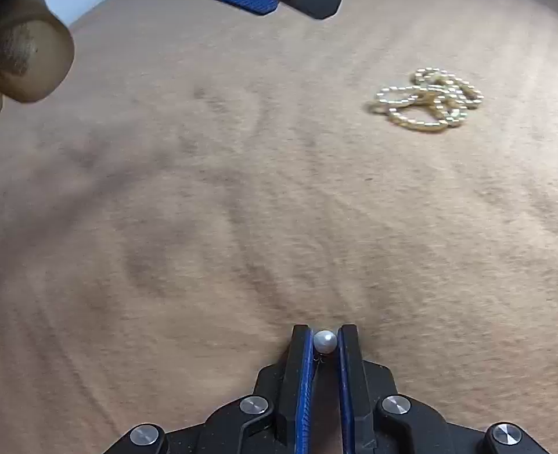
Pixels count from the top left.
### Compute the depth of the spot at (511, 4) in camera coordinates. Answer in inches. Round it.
Approximately 9 in.

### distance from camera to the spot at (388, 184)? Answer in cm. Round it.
Approximately 15 cm.

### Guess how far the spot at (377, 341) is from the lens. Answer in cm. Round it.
About 11 cm from the camera.

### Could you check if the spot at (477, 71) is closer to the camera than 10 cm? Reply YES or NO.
NO

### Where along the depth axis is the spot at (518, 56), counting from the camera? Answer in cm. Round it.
The camera is 19 cm from the spot at (518, 56).

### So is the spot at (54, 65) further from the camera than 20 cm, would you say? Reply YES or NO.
NO

